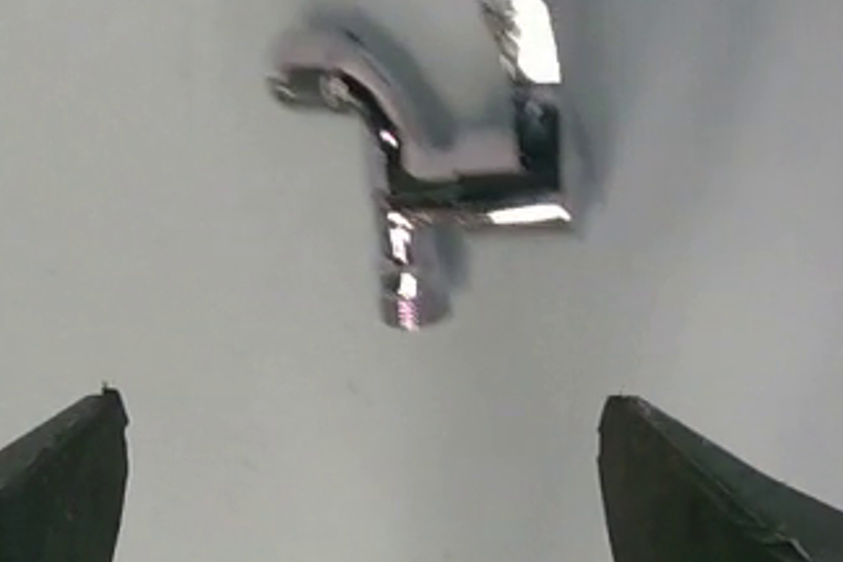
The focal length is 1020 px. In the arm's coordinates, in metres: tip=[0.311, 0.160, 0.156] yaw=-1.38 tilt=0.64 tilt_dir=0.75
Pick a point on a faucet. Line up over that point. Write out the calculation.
Faucet: pixel (500, 175)
Spot straight below the gripper: (537, 216)
Gap right in the image ≈ -0.009 m
Gap up in the image ≈ 0.009 m
Image right, in the arm's axes = (cos(yaw), sin(yaw)) = (cos(-1.38), sin(-1.38)) = (0.190, -0.982)
Image up, in the arm's axes = (-sin(yaw), cos(yaw)) = (0.982, 0.190)
Move = gap right × image right + gap up × image up = -0.009 × (0.190, -0.982) + 0.009 × (0.982, 0.190) = (0.007, 0.011) m
New position = tip + move = (0.311, 0.160) + (0.007, 0.011) = (0.318, 0.171) m
Distance to move = √(0.007² + 0.011²) = 0.013 m
Lined up before moving (within 0.02 m)? 0.013 < 0.02, so yes
